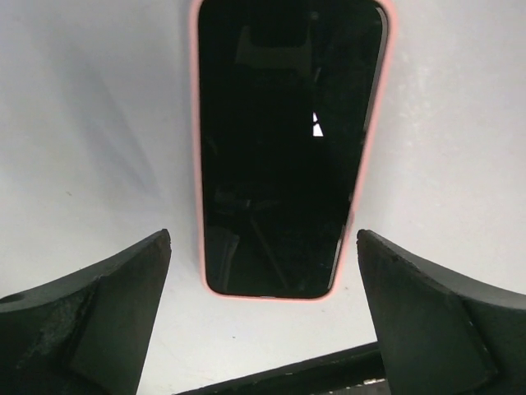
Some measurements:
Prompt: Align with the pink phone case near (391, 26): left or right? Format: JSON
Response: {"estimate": "right"}

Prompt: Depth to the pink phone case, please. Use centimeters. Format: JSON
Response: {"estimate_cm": 12.4}

